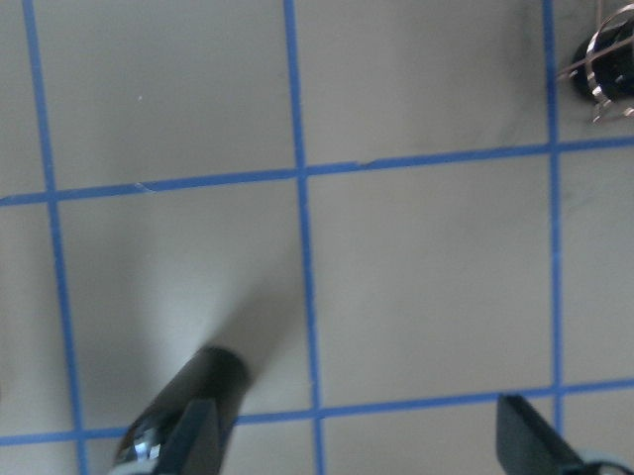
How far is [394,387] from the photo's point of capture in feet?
1.51

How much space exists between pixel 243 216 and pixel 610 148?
0.36 metres

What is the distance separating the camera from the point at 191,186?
1.442 feet

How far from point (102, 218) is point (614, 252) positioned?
49.9 cm

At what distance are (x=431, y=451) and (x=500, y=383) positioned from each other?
9.8cm

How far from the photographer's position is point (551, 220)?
446 mm

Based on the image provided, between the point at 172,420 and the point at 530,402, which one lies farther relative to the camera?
the point at 530,402

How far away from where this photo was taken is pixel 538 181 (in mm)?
442

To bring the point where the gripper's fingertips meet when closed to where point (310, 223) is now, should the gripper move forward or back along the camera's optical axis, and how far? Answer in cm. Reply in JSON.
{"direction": "forward", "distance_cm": 28.3}

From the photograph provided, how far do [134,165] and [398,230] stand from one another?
260mm

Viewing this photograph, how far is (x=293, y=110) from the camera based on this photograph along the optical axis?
43.2cm

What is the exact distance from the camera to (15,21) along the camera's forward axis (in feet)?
1.38

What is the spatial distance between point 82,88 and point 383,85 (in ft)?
0.92

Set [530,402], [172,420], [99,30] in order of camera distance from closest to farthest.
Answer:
1. [172,420]
2. [99,30]
3. [530,402]

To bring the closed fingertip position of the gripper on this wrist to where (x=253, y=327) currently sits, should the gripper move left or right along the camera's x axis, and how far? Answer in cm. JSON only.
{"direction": "left", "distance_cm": 7.6}

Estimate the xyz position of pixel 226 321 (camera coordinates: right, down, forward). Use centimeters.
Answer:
(-9.0, 8.0, 45.1)

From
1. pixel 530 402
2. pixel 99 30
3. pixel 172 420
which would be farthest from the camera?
pixel 530 402

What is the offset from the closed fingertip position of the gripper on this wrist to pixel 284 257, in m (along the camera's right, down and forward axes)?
(-0.045, -0.040, 0.286)

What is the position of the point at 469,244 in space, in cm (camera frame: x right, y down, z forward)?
(14.6, 0.5, 44.7)

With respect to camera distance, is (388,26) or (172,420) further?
(388,26)

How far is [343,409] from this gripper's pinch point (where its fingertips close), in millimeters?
320

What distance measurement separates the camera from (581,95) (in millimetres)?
433

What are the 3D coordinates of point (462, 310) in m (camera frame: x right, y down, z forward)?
(0.141, 0.069, 0.453)

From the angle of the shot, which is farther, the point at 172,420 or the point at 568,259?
the point at 568,259

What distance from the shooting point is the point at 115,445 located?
0.46 m

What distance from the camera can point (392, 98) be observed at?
43.2cm

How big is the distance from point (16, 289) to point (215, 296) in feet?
0.64
